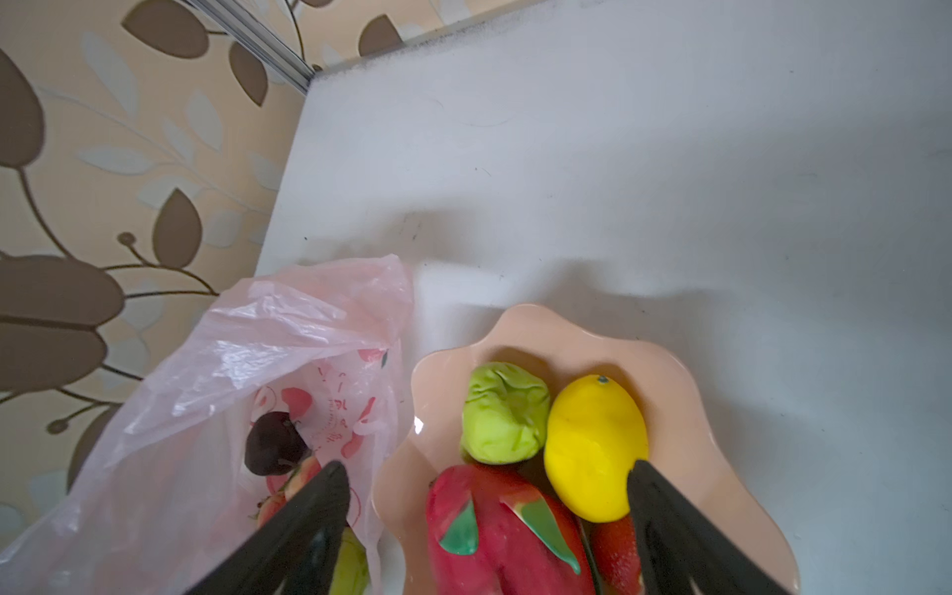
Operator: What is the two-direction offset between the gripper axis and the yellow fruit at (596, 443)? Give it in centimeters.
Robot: Right by 6.5 centimeters and down by 7.2 centimeters
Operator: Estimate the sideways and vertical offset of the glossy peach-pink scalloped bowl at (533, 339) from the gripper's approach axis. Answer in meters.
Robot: Right by 0.038 meters and down by 0.054 meters
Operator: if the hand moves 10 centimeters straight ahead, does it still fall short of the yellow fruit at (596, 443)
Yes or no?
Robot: No
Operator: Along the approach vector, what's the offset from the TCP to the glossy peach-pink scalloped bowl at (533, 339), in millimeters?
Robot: 142 millimeters
